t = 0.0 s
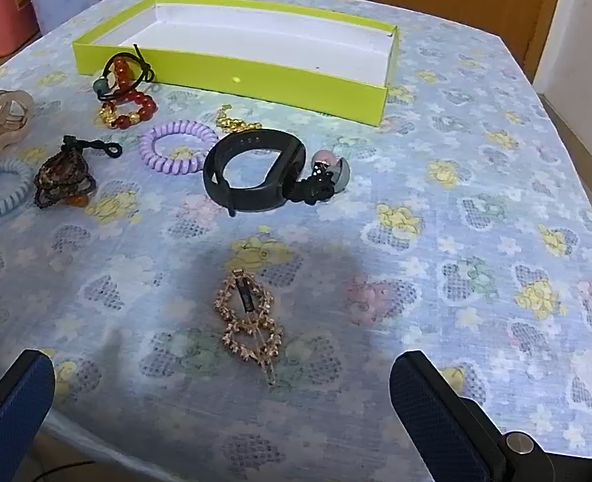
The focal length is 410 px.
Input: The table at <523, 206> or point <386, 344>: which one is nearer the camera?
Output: Going with point <386, 344>.
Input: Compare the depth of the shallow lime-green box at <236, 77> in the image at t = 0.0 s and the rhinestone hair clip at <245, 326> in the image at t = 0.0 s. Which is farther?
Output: The more distant is the shallow lime-green box.
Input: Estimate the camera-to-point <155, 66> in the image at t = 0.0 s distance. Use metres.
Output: Roughly 0.303 meters from the viewpoint.
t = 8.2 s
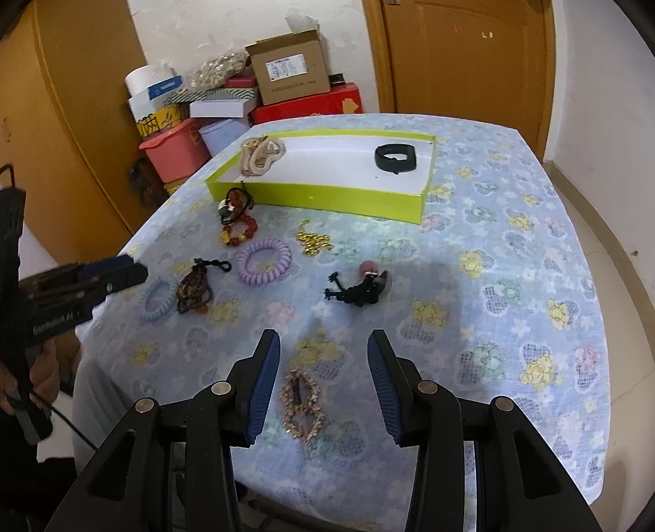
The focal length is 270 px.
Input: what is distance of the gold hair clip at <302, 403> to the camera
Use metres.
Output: 0.149 meters from the camera.
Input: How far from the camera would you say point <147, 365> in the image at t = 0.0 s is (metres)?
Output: About 0.160 meters from the camera.
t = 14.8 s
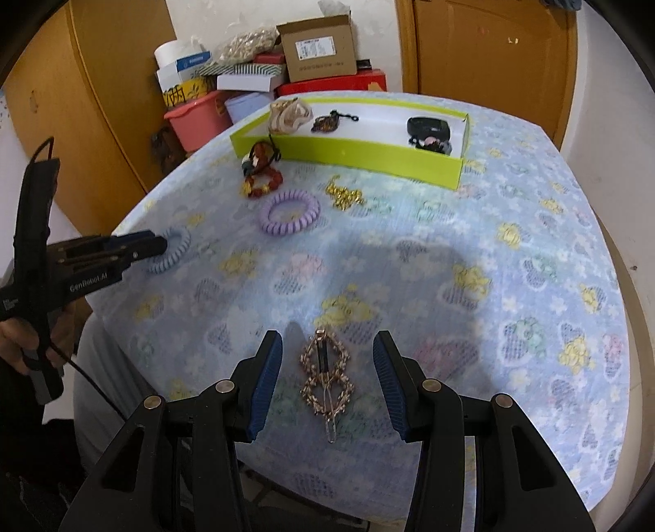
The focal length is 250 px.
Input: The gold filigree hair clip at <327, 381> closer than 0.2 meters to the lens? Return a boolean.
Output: True
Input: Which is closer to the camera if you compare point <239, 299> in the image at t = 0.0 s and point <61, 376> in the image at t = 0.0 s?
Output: Point <61, 376> in the image at t = 0.0 s, by the look of it.
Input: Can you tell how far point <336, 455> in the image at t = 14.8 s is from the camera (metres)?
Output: I'd say 0.098 meters.
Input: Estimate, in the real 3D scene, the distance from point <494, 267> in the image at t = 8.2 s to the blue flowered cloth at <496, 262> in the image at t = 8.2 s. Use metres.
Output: Estimated: 0.008 meters.
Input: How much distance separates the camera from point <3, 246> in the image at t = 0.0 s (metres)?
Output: Looks like 0.191 meters.
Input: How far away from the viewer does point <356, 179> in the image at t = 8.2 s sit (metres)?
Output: 0.306 meters.
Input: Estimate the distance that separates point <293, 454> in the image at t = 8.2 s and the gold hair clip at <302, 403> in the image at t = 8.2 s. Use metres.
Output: 0.034 meters or so.
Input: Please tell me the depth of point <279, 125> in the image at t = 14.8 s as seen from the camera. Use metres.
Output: Depth: 0.293 meters.
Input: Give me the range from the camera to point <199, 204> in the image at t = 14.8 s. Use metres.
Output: Depth: 0.246 meters.
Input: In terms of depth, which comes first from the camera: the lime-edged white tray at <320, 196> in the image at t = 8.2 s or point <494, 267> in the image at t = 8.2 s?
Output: Point <494, 267> in the image at t = 8.2 s is closest.
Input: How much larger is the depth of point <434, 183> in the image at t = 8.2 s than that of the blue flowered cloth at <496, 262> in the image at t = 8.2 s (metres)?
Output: Approximately 0.087 meters.
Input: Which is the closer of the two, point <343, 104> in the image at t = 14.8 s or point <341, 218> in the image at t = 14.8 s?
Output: Point <341, 218> in the image at t = 14.8 s is closest.
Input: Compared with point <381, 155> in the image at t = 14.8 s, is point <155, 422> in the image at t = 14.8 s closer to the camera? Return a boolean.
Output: True
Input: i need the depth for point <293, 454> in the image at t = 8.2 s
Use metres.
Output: Somewhere near 0.128 meters.
